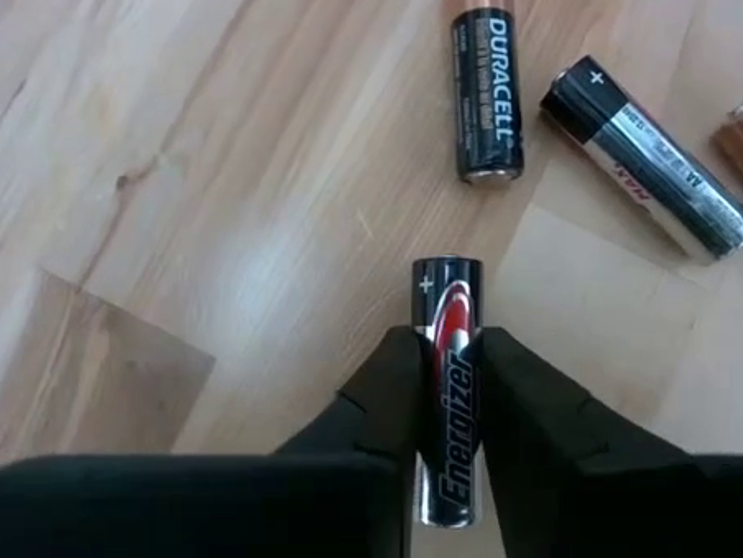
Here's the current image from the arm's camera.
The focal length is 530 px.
Would 'it's to the right of the dark battery seen at 446,277' be a correct hint for locating the silvery battery seen at 691,204 in this photo?
yes
For the silvery battery seen at 691,204 to have a larger x coordinate than the dark battery seen at 446,277, which way must the x-axis increase across the image: right or left?
right
